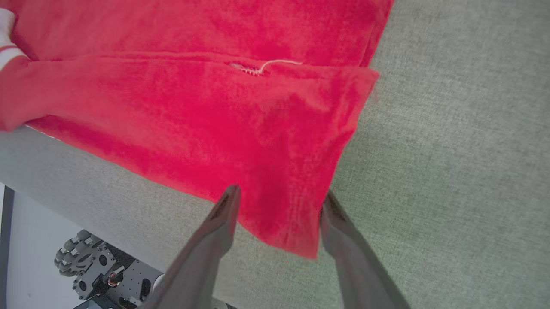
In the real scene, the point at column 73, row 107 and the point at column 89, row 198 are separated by 3.2in, point to point.
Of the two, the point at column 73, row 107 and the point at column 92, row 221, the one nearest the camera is the point at column 73, row 107.
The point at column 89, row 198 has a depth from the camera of 7.3in.
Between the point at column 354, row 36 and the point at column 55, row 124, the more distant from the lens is the point at column 55, row 124.
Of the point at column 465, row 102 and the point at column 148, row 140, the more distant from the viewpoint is the point at column 148, row 140.
